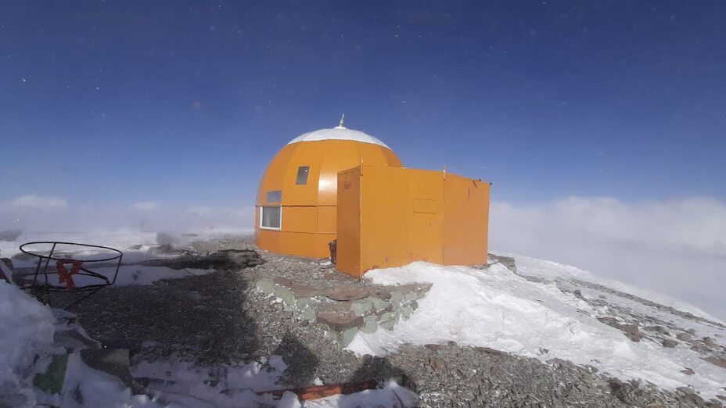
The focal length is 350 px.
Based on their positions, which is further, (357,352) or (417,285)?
(417,285)

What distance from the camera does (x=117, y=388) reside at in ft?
9.98

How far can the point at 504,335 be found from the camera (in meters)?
6.71

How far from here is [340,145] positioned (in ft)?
43.4

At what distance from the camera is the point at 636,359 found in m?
6.27

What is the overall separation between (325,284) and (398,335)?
2267mm

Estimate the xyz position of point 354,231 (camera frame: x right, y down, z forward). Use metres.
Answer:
(-0.21, 0.72, 8.94)

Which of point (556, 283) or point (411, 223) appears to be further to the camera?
point (556, 283)

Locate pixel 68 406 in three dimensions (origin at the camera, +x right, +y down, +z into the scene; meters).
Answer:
(-2.21, 1.52, 2.59)

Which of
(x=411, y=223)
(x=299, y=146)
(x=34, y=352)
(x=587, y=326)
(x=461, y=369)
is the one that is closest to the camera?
(x=34, y=352)

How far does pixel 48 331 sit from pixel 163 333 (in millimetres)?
2906

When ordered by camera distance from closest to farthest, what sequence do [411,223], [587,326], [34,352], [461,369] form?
[34,352] → [461,369] → [587,326] → [411,223]

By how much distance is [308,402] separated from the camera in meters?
4.20

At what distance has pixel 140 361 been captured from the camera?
4.77 m

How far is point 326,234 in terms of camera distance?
12.3 metres

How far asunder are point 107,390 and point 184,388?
1.53 meters

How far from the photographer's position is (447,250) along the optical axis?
10188 mm

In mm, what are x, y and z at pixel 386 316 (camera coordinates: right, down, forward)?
(448, 2179, 6711)

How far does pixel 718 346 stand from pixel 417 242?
734cm

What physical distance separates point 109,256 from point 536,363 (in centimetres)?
1183

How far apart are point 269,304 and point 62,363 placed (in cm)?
422

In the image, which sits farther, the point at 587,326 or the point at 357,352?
the point at 587,326

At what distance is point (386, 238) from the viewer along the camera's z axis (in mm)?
8984
